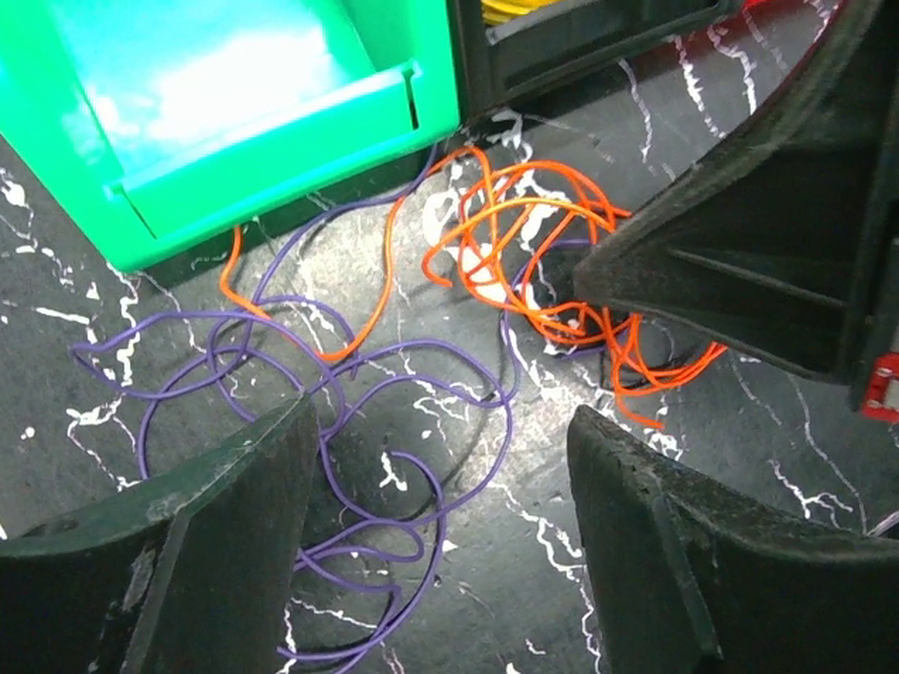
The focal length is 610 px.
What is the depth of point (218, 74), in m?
0.219
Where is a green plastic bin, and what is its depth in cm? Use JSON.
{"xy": [185, 108], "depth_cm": 21.6}
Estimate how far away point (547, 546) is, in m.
0.237
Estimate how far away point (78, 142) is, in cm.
16.6
